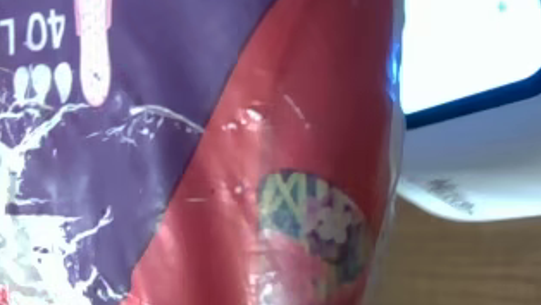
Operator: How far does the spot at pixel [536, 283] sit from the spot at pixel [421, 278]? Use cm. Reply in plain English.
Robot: Between the spot at pixel [421, 278] and the spot at pixel [536, 283], the distance is 5.1 cm.
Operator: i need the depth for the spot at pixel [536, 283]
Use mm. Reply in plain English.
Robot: Measured from the camera, the spot at pixel [536, 283] is 218 mm away.
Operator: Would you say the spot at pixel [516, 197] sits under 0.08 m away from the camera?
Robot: No
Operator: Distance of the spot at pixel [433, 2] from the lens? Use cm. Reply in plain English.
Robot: The estimated depth of the spot at pixel [433, 2] from the camera is 18.8 cm.
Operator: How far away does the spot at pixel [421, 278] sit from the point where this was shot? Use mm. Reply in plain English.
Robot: The z-distance from the camera to the spot at pixel [421, 278] is 255 mm.
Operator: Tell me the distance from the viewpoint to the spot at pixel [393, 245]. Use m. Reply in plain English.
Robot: The depth of the spot at pixel [393, 245] is 0.271 m.
